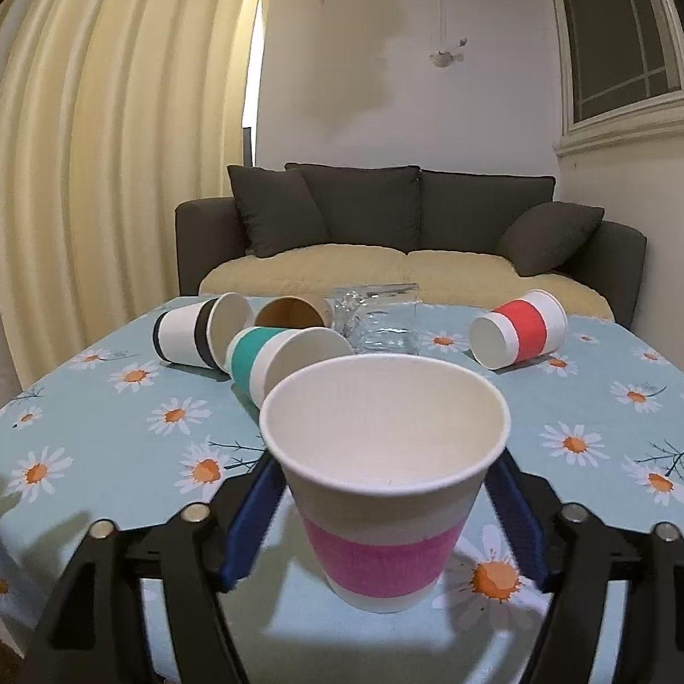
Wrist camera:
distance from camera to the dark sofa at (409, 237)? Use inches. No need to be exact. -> 51 inches
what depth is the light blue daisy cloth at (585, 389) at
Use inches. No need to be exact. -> 12 inches
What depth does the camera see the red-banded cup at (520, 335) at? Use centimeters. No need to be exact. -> 31 centimeters
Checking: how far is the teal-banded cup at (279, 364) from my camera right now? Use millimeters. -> 202 millimeters
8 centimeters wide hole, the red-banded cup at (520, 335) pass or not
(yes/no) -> Yes
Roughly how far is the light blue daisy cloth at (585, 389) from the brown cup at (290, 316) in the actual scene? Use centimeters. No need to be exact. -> 29 centimeters
